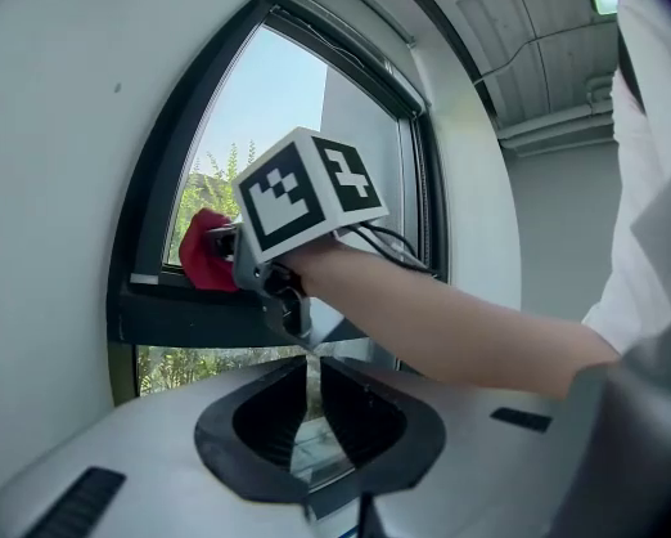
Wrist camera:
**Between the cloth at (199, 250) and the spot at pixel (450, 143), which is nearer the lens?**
It's the cloth at (199, 250).

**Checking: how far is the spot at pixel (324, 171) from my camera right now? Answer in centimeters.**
Its depth is about 9.7 centimeters.

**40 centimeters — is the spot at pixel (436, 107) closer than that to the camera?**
No.

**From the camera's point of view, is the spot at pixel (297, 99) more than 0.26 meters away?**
Yes.

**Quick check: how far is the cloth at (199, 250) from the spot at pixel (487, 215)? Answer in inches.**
The distance is about 28.8 inches.

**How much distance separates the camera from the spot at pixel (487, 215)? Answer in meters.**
Somewhere near 0.522 meters.

